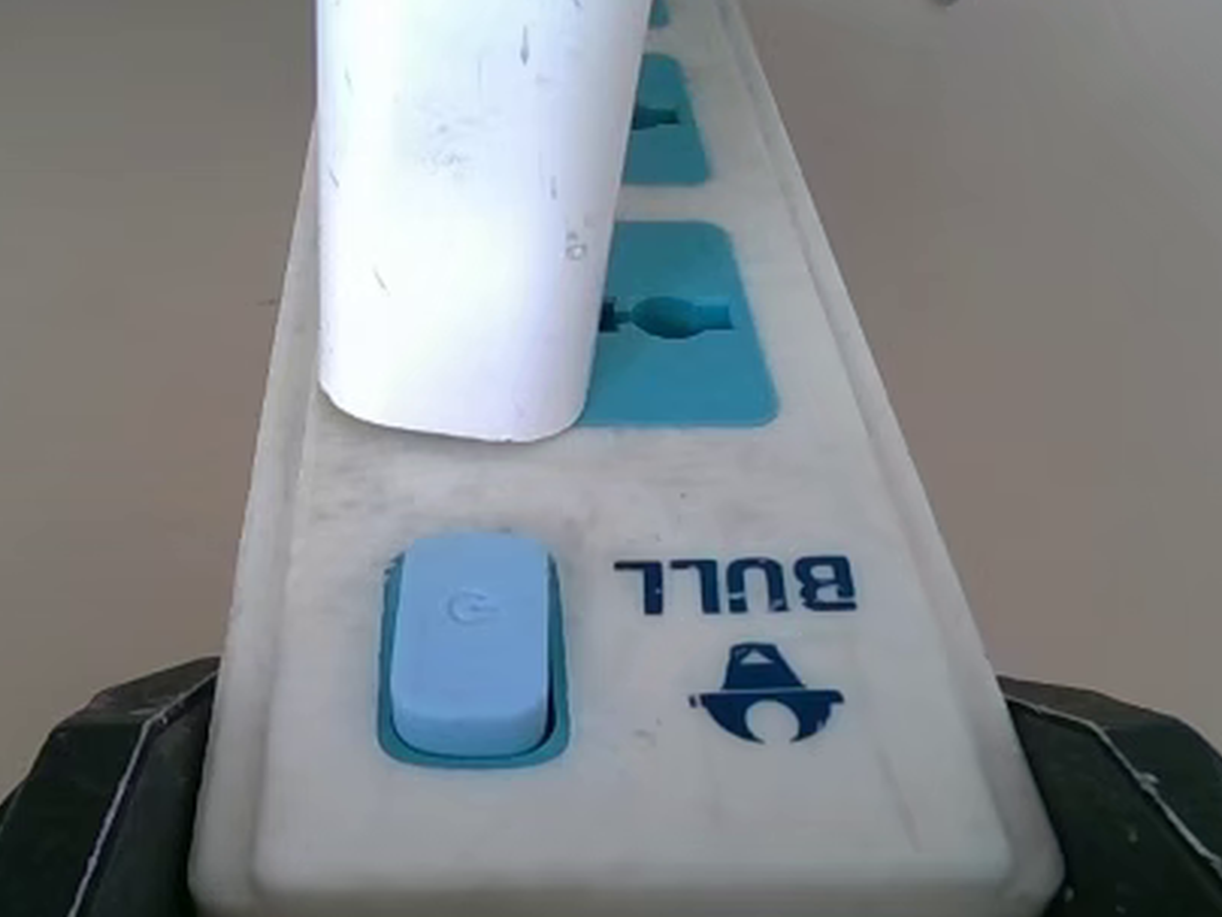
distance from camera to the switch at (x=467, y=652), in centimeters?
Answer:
8 centimeters.
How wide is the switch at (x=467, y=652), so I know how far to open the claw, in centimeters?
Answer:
1 centimeter.
